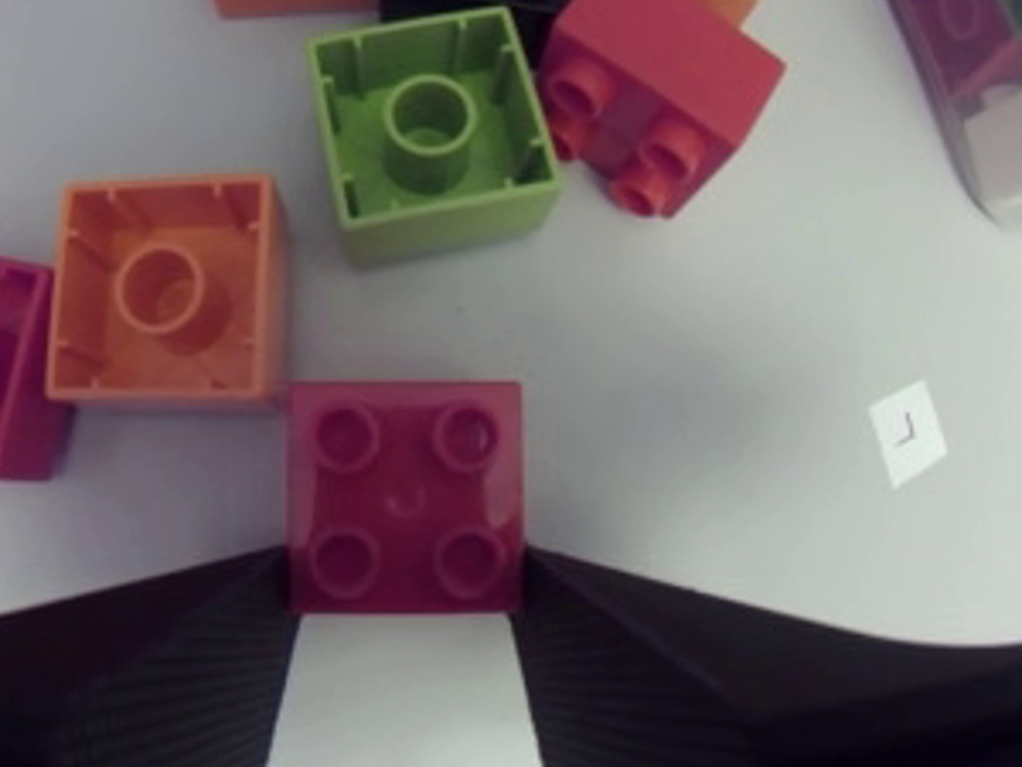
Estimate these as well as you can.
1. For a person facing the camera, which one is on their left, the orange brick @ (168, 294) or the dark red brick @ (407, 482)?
The dark red brick
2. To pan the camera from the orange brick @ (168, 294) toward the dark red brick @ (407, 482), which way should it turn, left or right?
Right
